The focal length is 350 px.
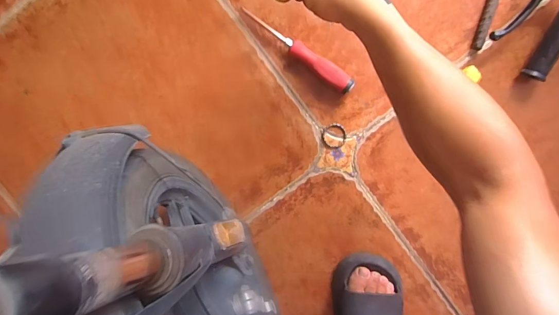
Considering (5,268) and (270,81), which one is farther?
(270,81)

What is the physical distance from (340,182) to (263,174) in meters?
0.131

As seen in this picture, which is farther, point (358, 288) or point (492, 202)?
point (358, 288)

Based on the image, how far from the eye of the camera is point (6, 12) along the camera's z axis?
1.856 ft

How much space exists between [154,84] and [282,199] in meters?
0.281

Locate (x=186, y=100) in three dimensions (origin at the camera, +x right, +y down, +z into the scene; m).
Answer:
(-0.152, -0.092, 0.571)

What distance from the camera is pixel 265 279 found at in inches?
21.16

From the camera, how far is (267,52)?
0.563 meters

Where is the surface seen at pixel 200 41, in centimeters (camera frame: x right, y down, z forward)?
(-12.5, -18.4, 55.7)

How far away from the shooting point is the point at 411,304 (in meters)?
0.595

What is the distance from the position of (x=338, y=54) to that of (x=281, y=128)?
0.151 m

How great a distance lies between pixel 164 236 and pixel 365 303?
434 millimetres

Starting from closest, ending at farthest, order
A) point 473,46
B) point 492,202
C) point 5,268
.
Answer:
1. point 5,268
2. point 492,202
3. point 473,46

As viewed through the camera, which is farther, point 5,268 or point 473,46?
point 473,46

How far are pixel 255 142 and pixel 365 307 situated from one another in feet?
1.061

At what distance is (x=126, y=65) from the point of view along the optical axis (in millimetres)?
563

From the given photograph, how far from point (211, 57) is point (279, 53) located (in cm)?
10.9

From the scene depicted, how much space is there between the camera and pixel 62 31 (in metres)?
0.566

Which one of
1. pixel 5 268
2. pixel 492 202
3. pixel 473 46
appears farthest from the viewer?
pixel 473 46

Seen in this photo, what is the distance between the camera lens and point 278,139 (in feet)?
1.902

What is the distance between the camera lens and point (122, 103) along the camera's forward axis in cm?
56.9

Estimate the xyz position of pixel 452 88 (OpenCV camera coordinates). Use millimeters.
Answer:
(154, -61, 305)

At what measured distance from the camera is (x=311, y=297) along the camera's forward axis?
621mm
